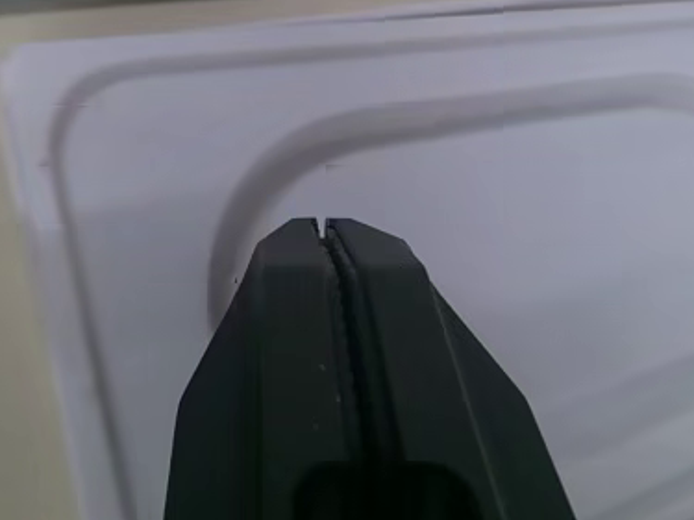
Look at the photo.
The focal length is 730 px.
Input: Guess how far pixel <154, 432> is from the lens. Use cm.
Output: Around 8.8 centimetres
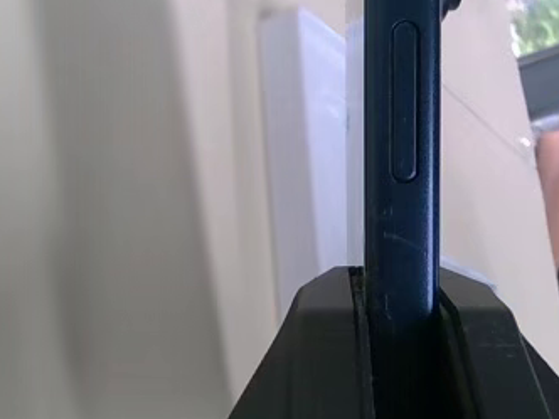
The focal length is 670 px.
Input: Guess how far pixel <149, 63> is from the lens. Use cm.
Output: Around 20.9 centimetres
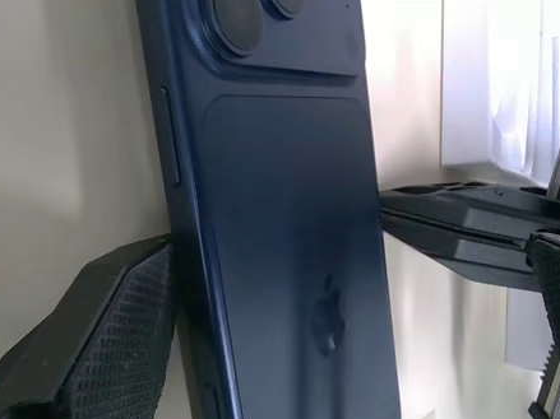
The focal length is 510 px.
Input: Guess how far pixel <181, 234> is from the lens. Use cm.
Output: Around 9.1 centimetres
